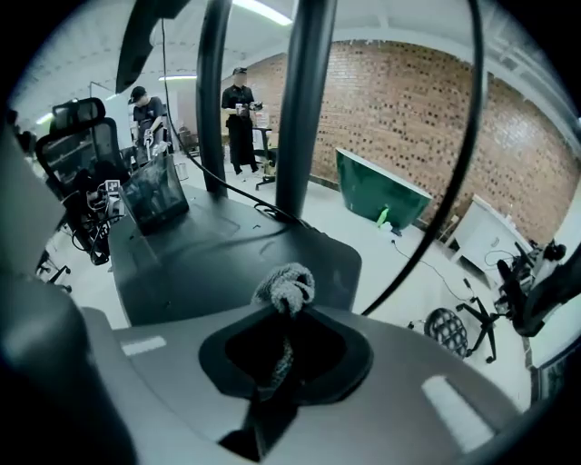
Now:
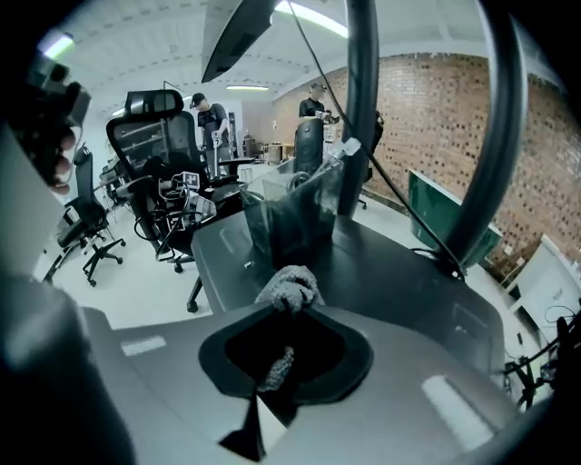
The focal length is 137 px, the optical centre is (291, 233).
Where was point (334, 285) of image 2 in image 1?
[170, 239]
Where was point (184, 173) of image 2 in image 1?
[107, 182]
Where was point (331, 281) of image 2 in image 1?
[170, 237]
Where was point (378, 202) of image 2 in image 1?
[313, 182]
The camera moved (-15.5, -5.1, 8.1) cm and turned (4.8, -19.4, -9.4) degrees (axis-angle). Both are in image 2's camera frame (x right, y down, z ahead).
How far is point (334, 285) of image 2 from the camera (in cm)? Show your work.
Same point in image 1: (170, 239)
Lens distortion: too large to triangulate
Estimated depth ≈ 12.8 cm
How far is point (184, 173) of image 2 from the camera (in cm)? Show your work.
Same point in image 1: (107, 182)
Lens distortion: too large to triangulate
Estimated depth ≈ 42.1 cm
